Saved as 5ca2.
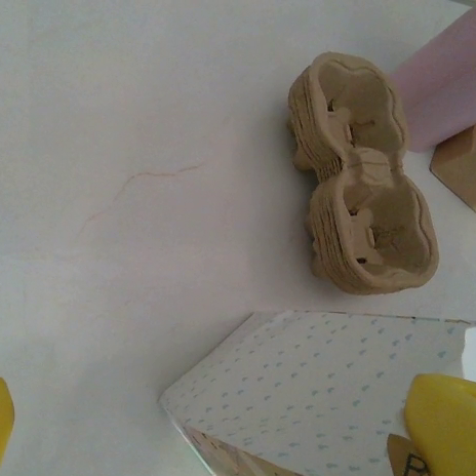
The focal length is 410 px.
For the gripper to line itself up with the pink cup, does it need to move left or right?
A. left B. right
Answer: B
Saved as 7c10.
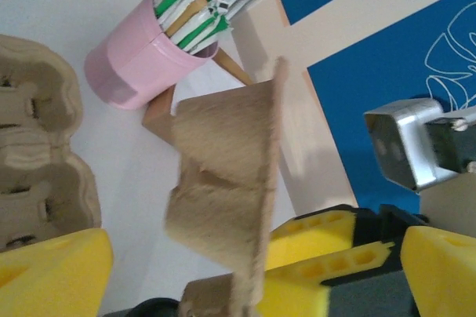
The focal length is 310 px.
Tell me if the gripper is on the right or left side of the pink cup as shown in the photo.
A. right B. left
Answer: A
